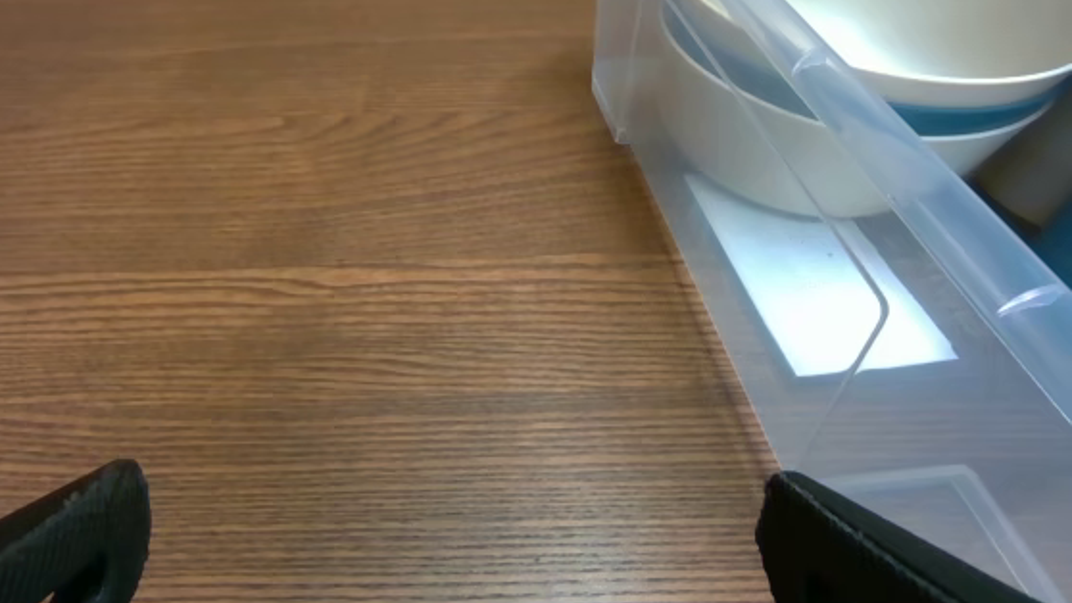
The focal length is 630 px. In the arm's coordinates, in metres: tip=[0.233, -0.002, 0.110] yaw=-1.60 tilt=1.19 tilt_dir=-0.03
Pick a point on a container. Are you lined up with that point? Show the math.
Container: pixel (890, 312)
Going straight down, the gripper lands: below the picture
Offset right in the picture ≈ 0.188 m
Offset up in the picture ≈ 0.129 m
Picture right, in the arm's axes = (cos(yaw), sin(yaw)) = (cos(-1.60), sin(-1.60)) = (-0.029, -1.000)
Picture up, in the arm's axes = (-sin(yaw), cos(yaw)) = (1.000, -0.029)
Move = offset right × picture right + offset up × picture up = 0.188 × (-0.029, -1.000) + 0.129 × (1.000, -0.029) = (0.124, -0.192) m
Goal = tip + move = (0.233, -0.002) + (0.124, -0.192) = (0.357, -0.194) m
Distance to move = √(0.124² + (-0.192)²) = 0.229 m
Lined up (within 0.02 m)? 0.229 ≥ 0.02, so no
